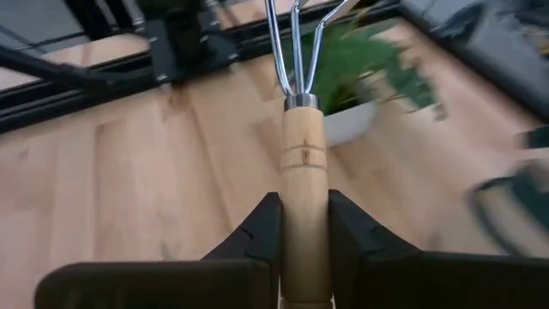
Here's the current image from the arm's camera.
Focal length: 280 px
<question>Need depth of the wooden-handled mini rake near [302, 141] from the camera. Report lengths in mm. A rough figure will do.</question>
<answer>98 mm</answer>
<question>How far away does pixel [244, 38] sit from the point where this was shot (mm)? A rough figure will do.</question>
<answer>456 mm</answer>
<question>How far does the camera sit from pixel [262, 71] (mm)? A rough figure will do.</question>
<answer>426 mm</answer>
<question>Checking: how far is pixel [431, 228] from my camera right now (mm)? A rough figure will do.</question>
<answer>272 mm</answer>
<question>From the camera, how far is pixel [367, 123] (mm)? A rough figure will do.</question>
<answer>315 mm</answer>
